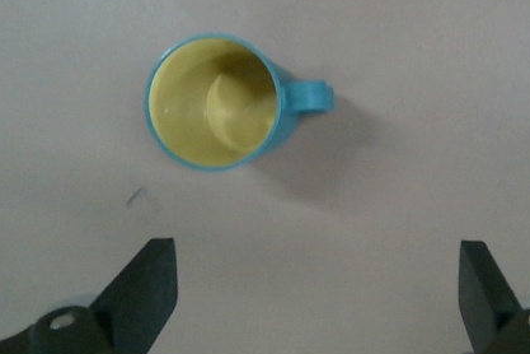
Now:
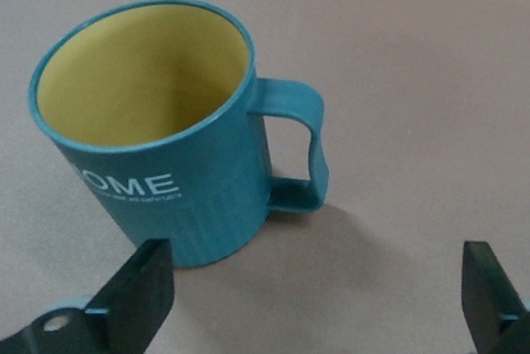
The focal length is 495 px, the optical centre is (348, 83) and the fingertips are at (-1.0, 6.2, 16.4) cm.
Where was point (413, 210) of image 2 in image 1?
[394, 89]
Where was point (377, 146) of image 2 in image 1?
[361, 41]
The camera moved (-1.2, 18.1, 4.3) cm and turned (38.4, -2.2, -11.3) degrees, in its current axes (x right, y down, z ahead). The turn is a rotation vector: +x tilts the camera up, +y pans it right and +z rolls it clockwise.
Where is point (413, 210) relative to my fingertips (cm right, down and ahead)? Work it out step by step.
In image 1: (394, 89)
Lens distortion: small
Corrected for the turn = (394, 89) rotated by (-38.4, 2.2, 11.3) degrees = (387, 500)
Disparity in y = 500 − 210 = 290 px
Pixels from centre = 500 − 83 = 417 px
Depth = (focal length × move down − pixels from centre × move ahead) ÷ disparity = (495 × 18.1 − 417 × 4.3) ÷ 290 = (8959.5 − 1793.1) ÷ 290 = 7166.4 ÷ 290 = 24.7 cm
Right of the camera = (x − centre x) × depth ÷ focal length = (413 − 348) × 24.7 ÷ 495 = 3.2 cm
Down from the camera = (y − centre y) × depth ÷ focal length = (210 − 83) × 24.7 ÷ 495 = 6.3 cm
Offset = (right, down, depth) − fingertips = (3.2, 6.3, 24.7) − (-1.0, 6.2, 16.4) = (4.2, 0.1, 8.3) cm
Is that point where the fingertips would close? no
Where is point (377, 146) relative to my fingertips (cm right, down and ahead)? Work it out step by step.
In image 1: (361, 41)
Lens distortion: small
Corrected for the turn = (361, 41) rotated by (-38.4, 2.2, 11.3) degrees = (356, 416)
Disparity in y = 416 − 146 = 270 px
Pixels from centre = 416 − 83 = 333 px
Depth = (focal length × move down − pixels from centre × move ahead) ÷ disparity = (495 × 18.1 − 333 × 4.3) ÷ 270 = (8959.5 − 1431.9) ÷ 270 = 7527.6 ÷ 270 = 27.9 cm
Right of the camera = (x − centre x) × depth ÷ focal length = (377 − 348) × 27.9 ÷ 495 = 1.6 cm
Down from the camera = (y − centre y) × depth ÷ focal length = (146 − 83) × 27.9 ÷ 495 = 3.6 cm
Offset = (right, down, depth) − fingertips = (1.6, 3.6, 27.9) − (-1.0, 6.2, 16.4) = (2.6, -2.6, 11.5) cm
Is that point where the fingertips would close? no
